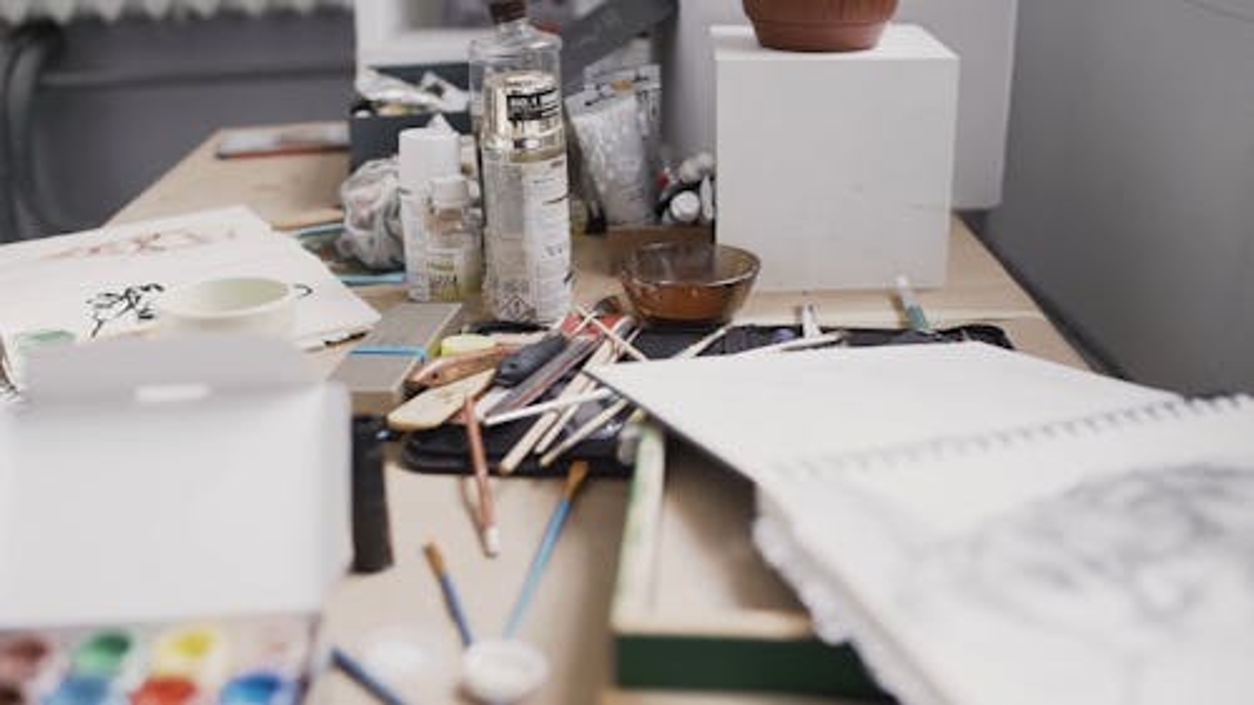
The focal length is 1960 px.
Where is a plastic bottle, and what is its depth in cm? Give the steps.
Position in the image: (417, 191)
Endpoints: (410, 297), (435, 124)
Span in pixels = sqrt((435 - 410)**2 + (297 - 124)**2) = 175 px
True span ~ 12.9 cm
Depth = focal length * true span / span in pixels = 1960 * 12.9 / 175 = 144.5 cm
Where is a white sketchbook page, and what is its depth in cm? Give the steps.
Position in the image: (858, 400)
Endpoints: (593, 375), (1169, 395)
Span in pixels = sqrt((1169 - 593)**2 + (395 - 375)**2) = 576 px
True span ~ 33.8 cm
Depth = focal length * true span / span in pixels = 1960 * 33.8 / 576 = 115.0 cm
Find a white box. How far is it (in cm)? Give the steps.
Position in the image: (836, 159)
Endpoints: (748, 28), (889, 284)
Span in pixels = sqrt((889 - 748)**2 + (284 - 28)**2) = 292 px
True span ~ 21.8 cm
Depth = focal length * true span / span in pixels = 1960 * 21.8 / 292 = 146.3 cm
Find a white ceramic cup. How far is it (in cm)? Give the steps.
Position in the image: (229, 307)
Endpoints: (159, 309), (294, 304)
Span in pixels = sqrt((294 - 159)**2 + (309 - 304)**2) = 135 px
True span ~ 8.6 cm
Depth = focal length * true span / span in pixels = 1960 * 8.6 / 135 = 124.9 cm
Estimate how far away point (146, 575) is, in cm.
99.2
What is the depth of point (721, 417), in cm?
112.8
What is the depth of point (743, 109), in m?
1.447
